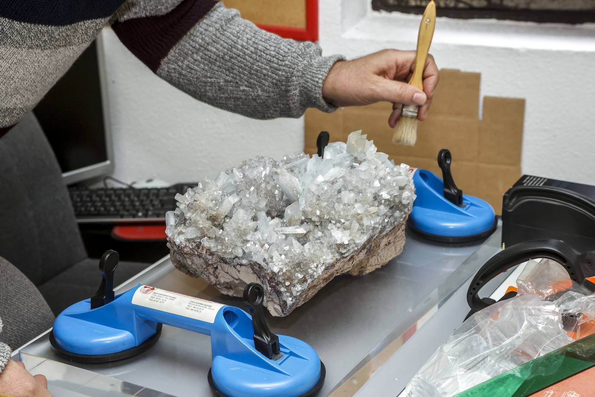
| camera range to the cardboard box at pixel <443, 130> | 5.4 feet. |
| the celestine crystal at pixel <294, 222> or the computer monitor at pixel <79, 118> farther away | The computer monitor. |
| real-world larger the black suction lever at pixel <260, 323>/the cardboard box at pixel <443, 130> | The cardboard box. |
| the celestine crystal at pixel <294, 222> len | 1.0 feet. |
| estimated 3D distance, the computer monitor at pixel <79, 118> to the cardboard box at pixel <443, 130> | 2.4 feet. |
